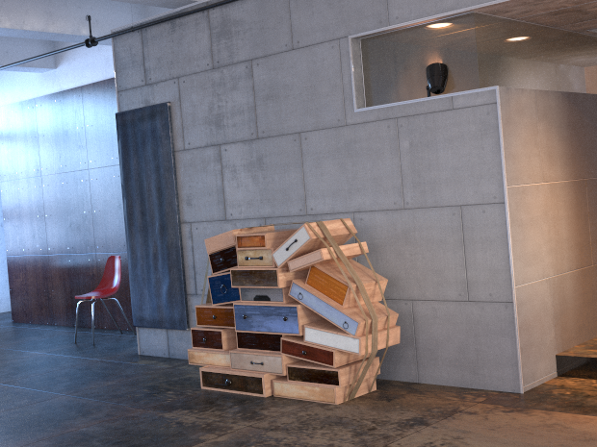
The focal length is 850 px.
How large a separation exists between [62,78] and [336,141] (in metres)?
5.78

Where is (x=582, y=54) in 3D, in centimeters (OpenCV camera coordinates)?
(247, -148, 735)

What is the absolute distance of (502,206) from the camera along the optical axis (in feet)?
19.3

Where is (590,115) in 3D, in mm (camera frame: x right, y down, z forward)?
(2408, -889, 6956)

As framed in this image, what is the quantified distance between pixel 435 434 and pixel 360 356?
1.24 metres

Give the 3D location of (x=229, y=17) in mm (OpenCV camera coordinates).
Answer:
(-615, -1839, 7584)

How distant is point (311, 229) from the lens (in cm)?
613

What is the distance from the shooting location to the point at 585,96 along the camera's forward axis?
690 centimetres

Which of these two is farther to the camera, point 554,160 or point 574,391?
point 554,160

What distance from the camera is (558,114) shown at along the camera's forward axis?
6528 mm

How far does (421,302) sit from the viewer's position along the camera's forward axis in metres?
6.43

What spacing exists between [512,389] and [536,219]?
124cm

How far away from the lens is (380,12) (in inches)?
254

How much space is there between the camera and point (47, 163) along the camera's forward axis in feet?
38.3

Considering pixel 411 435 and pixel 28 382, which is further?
pixel 28 382

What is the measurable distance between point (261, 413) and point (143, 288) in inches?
121

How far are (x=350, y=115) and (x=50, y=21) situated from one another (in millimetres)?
4080

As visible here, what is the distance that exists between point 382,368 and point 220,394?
129 cm

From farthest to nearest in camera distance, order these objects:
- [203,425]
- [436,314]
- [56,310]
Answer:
[56,310] → [436,314] → [203,425]

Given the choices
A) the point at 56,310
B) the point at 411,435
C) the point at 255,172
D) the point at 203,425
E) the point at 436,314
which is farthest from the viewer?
the point at 56,310

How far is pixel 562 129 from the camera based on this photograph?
6565 millimetres

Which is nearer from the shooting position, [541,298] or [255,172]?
[541,298]

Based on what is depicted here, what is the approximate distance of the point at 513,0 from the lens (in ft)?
19.0
